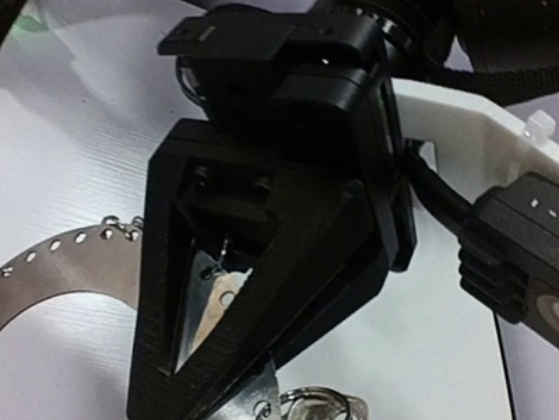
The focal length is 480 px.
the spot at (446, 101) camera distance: 11.4 cm
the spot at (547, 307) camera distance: 9.9 cm
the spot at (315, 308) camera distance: 12.6 cm
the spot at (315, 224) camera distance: 10.9 cm
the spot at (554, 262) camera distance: 8.7 cm
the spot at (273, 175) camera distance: 11.9 cm
